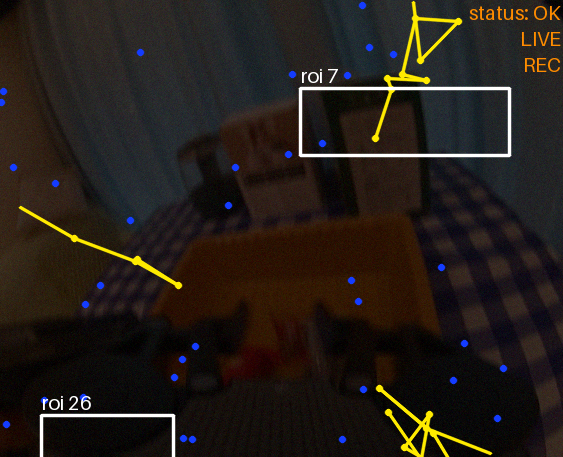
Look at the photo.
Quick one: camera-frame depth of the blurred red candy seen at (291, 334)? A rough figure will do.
25 cm.
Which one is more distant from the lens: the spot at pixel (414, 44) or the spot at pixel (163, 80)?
The spot at pixel (163, 80).
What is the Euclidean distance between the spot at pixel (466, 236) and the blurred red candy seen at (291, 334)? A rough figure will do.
26 cm.
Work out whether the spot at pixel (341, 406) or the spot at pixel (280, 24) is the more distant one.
The spot at pixel (280, 24).
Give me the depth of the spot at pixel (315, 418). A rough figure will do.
5 cm.
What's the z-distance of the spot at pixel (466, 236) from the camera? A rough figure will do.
29 cm.
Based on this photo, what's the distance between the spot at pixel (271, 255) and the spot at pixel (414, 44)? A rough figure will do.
54 cm.
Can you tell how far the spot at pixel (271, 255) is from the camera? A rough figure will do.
32 cm.
